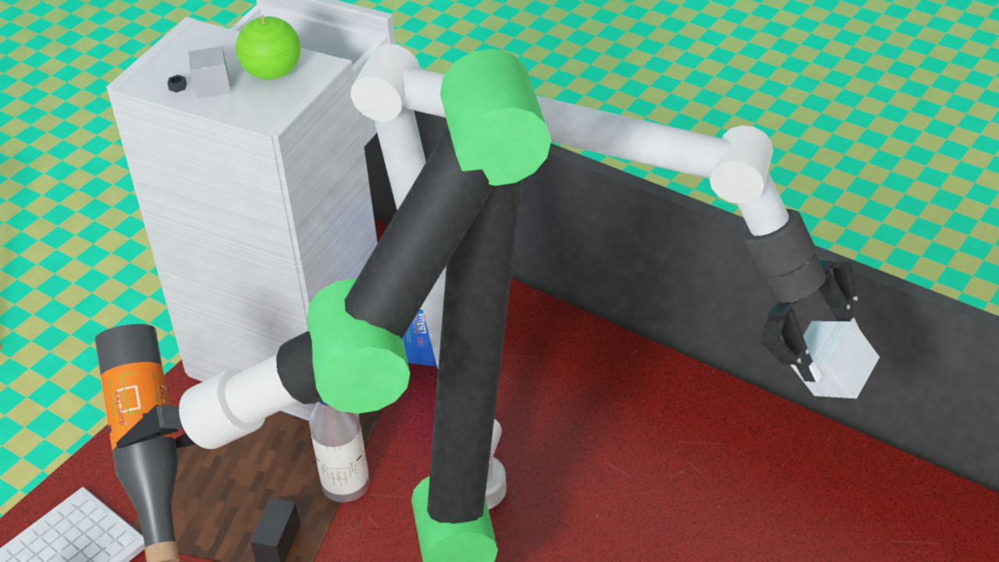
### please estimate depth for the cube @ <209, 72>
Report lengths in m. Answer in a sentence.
The z-distance from the camera to the cube @ <209, 72> is 1.70 m.

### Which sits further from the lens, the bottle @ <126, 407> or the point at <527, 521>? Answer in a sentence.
Between the point at <527, 521> and the bottle @ <126, 407>, the more distant from the lens is the point at <527, 521>.

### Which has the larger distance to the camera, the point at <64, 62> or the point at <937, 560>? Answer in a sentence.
Comparing the point at <64, 62> with the point at <937, 560>, the object at greater depth is the point at <64, 62>.

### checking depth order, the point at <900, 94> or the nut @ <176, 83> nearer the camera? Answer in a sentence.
Between the point at <900, 94> and the nut @ <176, 83>, the one closer to the camera is the nut @ <176, 83>.

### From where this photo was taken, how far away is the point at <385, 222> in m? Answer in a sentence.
From the viewpoint of this photo, the point at <385, 222> is 2.28 m away.

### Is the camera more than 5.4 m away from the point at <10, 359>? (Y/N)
N

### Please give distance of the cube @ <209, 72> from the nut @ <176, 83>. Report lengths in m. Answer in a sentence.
The Euclidean distance from the cube @ <209, 72> to the nut @ <176, 83> measures 0.05 m.

